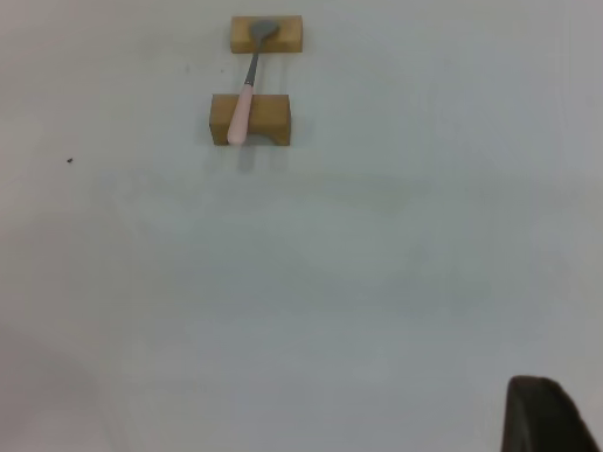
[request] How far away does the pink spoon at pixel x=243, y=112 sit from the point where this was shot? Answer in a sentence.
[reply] Its depth is about 539 millimetres.
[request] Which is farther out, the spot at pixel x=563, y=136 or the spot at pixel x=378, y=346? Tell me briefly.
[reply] The spot at pixel x=563, y=136, I'd say.
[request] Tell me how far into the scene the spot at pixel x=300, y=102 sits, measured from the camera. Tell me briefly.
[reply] 588 millimetres, roughly.
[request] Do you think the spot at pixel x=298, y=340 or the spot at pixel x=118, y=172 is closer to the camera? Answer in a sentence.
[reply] I'd say the spot at pixel x=298, y=340.
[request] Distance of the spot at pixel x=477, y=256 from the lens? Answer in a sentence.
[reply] Its depth is about 513 millimetres.
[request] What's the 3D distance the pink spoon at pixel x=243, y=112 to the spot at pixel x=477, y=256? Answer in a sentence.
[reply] I get 204 millimetres.
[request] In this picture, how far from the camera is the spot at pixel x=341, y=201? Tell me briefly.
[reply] 540 millimetres or so.
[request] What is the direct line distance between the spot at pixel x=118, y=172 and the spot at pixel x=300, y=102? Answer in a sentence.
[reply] They're about 157 millimetres apart.
